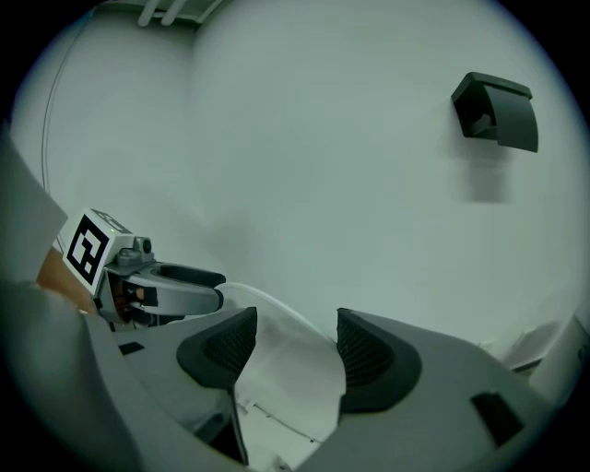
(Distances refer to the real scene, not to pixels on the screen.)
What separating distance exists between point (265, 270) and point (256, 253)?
0.213ft

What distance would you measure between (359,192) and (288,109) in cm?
30.2

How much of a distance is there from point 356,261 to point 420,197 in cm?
21.4

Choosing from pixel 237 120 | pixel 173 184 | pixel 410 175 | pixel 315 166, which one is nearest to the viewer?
pixel 410 175

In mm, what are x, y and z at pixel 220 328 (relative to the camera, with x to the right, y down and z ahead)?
(-41, 50, 63)

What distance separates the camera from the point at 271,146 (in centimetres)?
36.8

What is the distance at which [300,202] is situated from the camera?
1.221 feet

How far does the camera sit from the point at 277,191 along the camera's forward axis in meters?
0.394

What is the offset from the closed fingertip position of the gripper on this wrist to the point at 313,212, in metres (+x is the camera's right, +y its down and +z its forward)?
(0.056, -0.118, 0.256)

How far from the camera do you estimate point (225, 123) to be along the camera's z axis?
425 mm

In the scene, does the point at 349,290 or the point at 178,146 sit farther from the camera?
the point at 178,146

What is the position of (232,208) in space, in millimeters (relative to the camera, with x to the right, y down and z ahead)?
(-231, -104, 483)

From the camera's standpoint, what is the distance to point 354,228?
0.328 meters

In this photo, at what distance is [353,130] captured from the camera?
25.4 cm

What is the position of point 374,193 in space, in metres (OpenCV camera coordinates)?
(0.179, -0.099, 0.280)

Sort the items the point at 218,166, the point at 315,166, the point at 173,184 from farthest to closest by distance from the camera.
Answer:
the point at 173,184 → the point at 218,166 → the point at 315,166

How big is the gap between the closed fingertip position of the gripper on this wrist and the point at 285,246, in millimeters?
318

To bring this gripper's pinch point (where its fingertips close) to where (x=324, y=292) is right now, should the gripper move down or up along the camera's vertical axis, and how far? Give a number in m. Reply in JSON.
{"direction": "down", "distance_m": 0.115}

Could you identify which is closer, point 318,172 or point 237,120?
point 318,172

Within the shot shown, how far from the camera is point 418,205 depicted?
0.237 meters

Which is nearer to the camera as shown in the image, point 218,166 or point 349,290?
point 349,290

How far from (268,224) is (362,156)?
0.319 meters

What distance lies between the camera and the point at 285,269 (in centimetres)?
43.9

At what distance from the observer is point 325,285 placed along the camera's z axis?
0.391 metres

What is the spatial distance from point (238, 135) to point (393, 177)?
0.500 m

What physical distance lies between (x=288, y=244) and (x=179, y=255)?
0.564 m

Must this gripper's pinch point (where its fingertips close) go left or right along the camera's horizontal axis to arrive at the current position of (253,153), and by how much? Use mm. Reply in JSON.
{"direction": "left", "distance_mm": 126}
